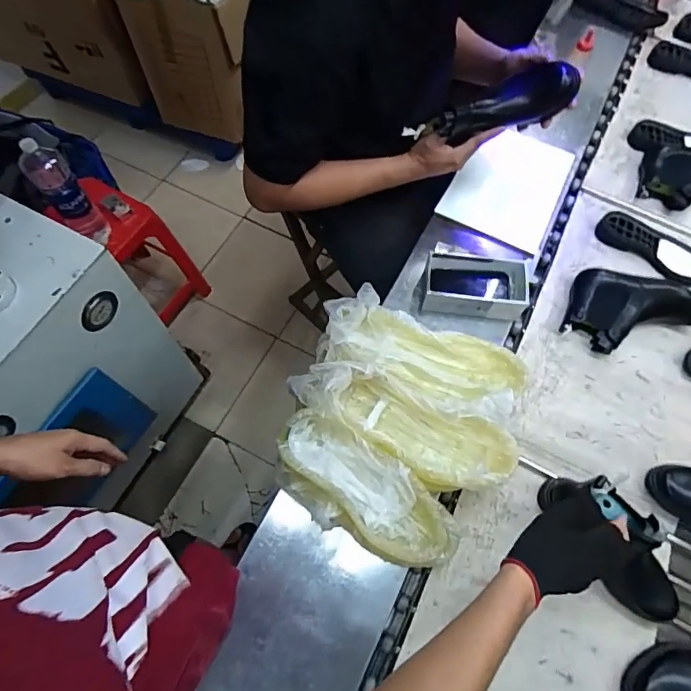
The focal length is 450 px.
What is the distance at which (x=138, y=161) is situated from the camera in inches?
77.01

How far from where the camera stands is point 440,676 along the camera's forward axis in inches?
15.51

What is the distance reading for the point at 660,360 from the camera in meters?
0.84

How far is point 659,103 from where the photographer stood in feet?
3.88

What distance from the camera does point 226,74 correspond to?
1.54 metres

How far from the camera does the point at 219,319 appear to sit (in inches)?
63.86

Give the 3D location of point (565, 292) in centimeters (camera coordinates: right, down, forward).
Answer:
(44.4, -10.7, 91.2)

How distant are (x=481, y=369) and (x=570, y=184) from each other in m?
0.54

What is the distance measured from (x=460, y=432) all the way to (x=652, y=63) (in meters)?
1.20

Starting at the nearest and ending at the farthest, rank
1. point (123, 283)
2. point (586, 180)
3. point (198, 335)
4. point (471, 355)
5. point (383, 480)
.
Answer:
1. point (383, 480)
2. point (471, 355)
3. point (123, 283)
4. point (586, 180)
5. point (198, 335)

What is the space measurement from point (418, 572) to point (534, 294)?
562 millimetres

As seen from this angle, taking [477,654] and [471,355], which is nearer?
[477,654]

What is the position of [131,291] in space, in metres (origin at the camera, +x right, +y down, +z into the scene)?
(-0.446, -0.111, 0.953)

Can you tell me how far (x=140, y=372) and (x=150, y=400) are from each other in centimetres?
9.5

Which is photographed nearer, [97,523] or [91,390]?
[97,523]

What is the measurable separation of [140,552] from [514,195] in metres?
0.88

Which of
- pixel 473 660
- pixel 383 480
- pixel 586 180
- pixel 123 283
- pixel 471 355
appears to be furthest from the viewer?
pixel 586 180

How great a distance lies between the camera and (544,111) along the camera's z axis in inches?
29.27

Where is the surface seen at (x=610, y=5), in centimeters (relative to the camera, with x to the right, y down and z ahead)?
(71.8, -92.1, 123.1)

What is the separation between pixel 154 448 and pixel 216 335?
444 millimetres

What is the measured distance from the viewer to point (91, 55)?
1680 mm

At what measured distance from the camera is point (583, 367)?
2.751ft
